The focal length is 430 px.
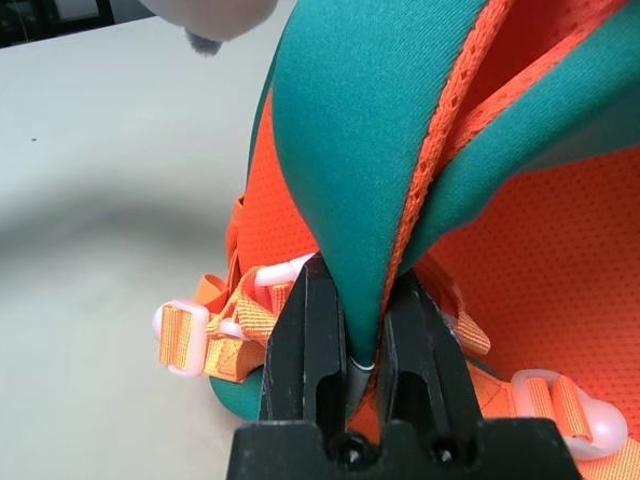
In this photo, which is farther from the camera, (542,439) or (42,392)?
(42,392)

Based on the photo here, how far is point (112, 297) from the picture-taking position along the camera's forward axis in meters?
0.315

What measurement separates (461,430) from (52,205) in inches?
16.73

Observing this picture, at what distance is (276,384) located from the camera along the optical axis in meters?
0.074

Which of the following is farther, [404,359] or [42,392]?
[42,392]

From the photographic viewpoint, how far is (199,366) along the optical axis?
17.4cm

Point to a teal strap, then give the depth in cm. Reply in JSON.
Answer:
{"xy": [367, 123], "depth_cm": 7.3}

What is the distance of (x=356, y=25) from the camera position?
0.242 ft

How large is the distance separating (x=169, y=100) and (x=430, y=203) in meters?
0.554

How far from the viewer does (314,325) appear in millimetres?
85

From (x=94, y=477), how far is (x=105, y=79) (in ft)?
1.787

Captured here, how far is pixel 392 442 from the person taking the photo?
0.198 ft

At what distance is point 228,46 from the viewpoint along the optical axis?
2.313ft

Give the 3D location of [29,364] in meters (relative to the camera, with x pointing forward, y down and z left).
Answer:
(0.272, 0.080, 0.188)

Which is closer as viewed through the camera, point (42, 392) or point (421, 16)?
point (421, 16)

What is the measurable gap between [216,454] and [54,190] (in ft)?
1.016

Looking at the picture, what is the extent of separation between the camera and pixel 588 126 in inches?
2.75

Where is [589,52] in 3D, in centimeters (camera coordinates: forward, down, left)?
(6.6, -2.9, -4.2)
